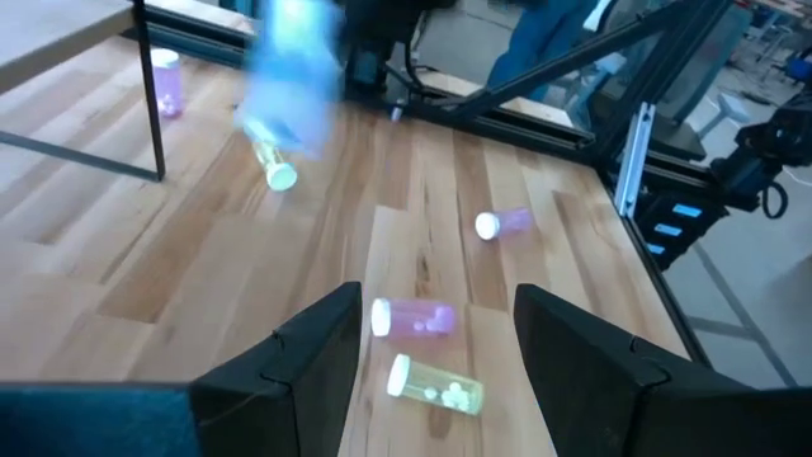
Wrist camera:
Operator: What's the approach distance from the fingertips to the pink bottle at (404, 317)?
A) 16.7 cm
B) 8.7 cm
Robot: A)
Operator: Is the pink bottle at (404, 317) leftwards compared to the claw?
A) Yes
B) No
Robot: A)
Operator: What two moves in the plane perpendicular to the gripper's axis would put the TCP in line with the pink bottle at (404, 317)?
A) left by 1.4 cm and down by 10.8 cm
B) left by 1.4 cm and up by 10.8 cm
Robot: A)
